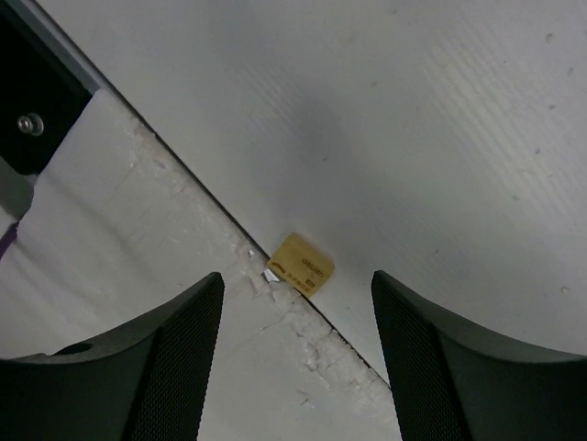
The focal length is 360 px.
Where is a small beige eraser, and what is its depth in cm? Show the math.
Pixel: (298, 262)
Opposite edges: (279, 248), (325, 282)
Apparent size = √((325 - 279)² + (282 - 248)²) = 57 px
True size ≈ 3.3 cm
Depth = focal length × true size / apparent size = 360 × 3.3 / 57 = 20.8 cm
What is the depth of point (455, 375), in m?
0.07
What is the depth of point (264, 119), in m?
0.19
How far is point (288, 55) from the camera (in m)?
0.18
